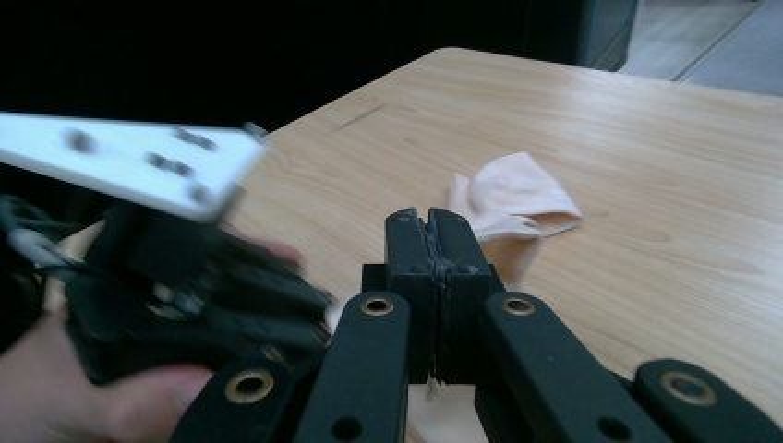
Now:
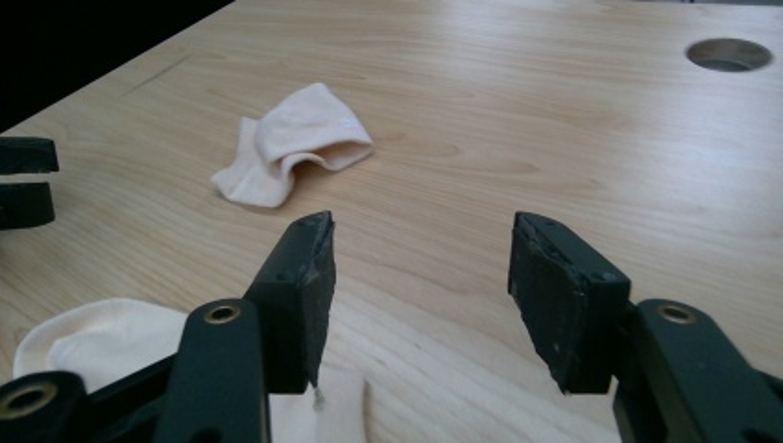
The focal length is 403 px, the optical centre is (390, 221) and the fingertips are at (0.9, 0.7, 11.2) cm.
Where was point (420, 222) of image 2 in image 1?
[639, 301]
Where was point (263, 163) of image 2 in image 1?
[478, 218]
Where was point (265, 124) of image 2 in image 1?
[480, 184]
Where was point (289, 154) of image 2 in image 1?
[508, 215]
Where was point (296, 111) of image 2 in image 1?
[507, 176]
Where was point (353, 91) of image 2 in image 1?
[548, 162]
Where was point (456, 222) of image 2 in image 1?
[678, 308]
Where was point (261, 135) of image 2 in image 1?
[477, 193]
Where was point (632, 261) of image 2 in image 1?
out of view
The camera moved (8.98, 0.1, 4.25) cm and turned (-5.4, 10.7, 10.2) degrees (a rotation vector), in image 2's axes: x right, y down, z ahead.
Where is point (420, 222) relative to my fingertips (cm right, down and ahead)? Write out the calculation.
Same point in image 1: (639, 301)
Lens distortion: small
Without the rotation = (639, 301) rotated by (5.4, -10.7, -10.2) degrees = (549, 222)
Parallax in x = 549 − 420 = 129 px
Pixels from centre = 549 − 390 = 159 px
Depth = (focal length × move right − pixels from centre × move ahead) ÷ parallax = (403 × 8.98 − 159 × 4.25) ÷ 129 = (3618.94 − 675.75) ÷ 129 = 2943.19 ÷ 129 = 22.8 cm
Right of the camera = (x − centre x) × depth ÷ focal length = (420 − 390) × 22.8 ÷ 403 = 1.7 cm
Down from the camera = (y − centre y) × depth ÷ focal length = (222 − 221) × 22.8 ÷ 403 = 0.1 cm
Offset = (right, down, depth) − fingertips = (1.7, 0.1, 22.8) − (0.9, 0.7, 11.2) = (0.8, -0.6, 11.6) cm
Is that point where the fingertips would close? no
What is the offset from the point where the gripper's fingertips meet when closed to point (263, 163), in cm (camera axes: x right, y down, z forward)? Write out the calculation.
Same point in image 1: (478, 218)
Lens distortion: small
Without the rotation = (478, 218) rotated by (5.4, -10.7, -10.2) degrees = (397, 172)
Parallax in x = 397 − 263 = 134 px
Pixels from centre = 397 − 390 = 7 px
Depth = (focal length × move right − pixels from centre × move ahead) ÷ parallax = (403 × 8.98 − 7 × 4.25) ÷ 134 = (3618.94 − 29.75) ÷ 134 = 3589.19 ÷ 134 = 26.8 cm
Right of the camera = (x − centre x) × depth ÷ focal length = (263 − 390) × 26.8 ÷ 403 = -8.4 cm
Down from the camera = (y − centre y) × depth ÷ focal length = (163 − 221) × 26.8 ÷ 403 = -3.9 cm
Offset = (right, down, depth) − fingertips = (-8.4, -3.9, 26.8) − (0.9, 0.7, 11.2) = (-9.3, -4.6, 15.6) cm
Is that point where the fingertips would close? no
